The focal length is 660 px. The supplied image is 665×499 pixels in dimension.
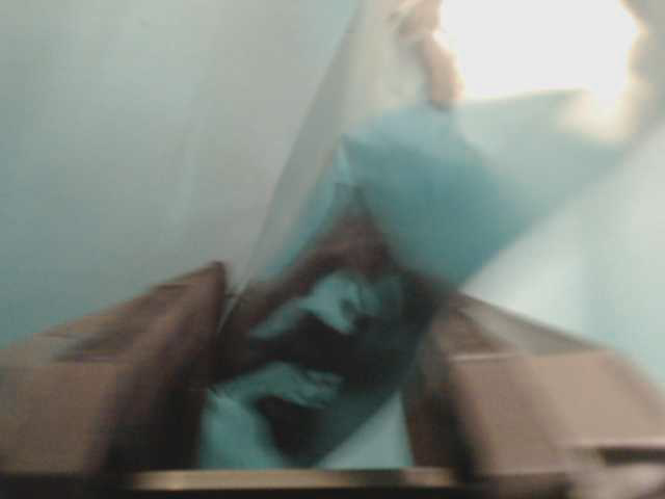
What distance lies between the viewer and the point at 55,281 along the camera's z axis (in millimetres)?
192

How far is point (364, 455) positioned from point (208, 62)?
15.8 centimetres

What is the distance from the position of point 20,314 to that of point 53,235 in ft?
0.088

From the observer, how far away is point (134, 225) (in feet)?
0.677

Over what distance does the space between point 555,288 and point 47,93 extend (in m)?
0.188

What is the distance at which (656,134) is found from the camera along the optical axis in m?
0.267

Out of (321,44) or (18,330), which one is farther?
(321,44)

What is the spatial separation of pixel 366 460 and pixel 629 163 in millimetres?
158

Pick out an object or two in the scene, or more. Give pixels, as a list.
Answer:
- bag [436, 198]

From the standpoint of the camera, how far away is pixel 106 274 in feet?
0.637

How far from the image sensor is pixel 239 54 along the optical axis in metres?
0.262

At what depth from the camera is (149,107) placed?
23.6 cm

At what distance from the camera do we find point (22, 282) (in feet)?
0.632

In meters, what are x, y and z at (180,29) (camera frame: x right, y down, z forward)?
(-0.057, -0.087, 0.265)

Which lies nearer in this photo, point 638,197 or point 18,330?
point 18,330

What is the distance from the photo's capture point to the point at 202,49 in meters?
0.260

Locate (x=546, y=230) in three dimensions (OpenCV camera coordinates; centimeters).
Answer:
(7.9, -0.5, 23.2)
